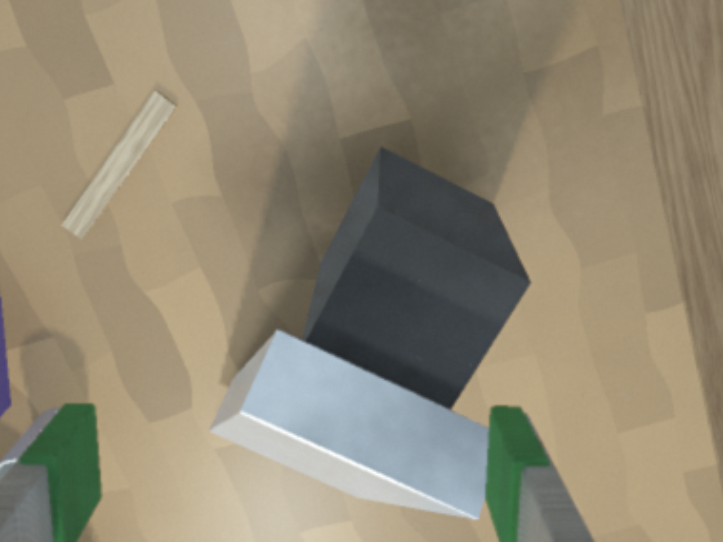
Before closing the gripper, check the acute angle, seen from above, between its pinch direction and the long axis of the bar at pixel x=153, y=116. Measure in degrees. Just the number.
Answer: 52
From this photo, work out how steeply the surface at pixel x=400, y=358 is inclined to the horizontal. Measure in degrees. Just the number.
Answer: 0
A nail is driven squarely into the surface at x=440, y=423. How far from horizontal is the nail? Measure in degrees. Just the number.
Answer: 51
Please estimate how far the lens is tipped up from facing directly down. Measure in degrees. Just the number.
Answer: 21
